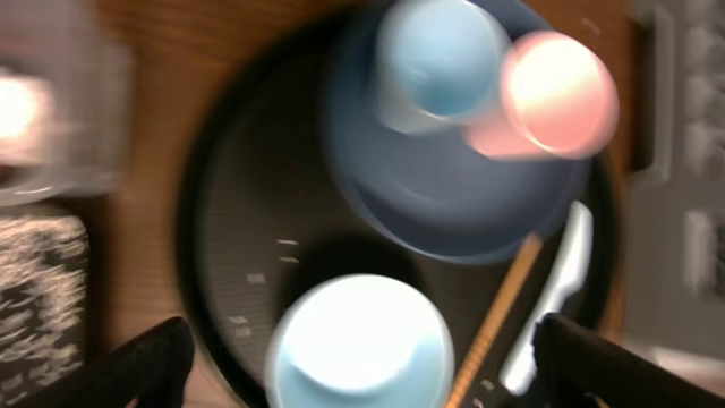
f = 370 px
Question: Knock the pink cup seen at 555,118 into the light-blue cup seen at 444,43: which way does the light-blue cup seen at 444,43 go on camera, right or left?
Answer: left

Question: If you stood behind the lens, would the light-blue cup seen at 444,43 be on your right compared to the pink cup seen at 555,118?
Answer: no

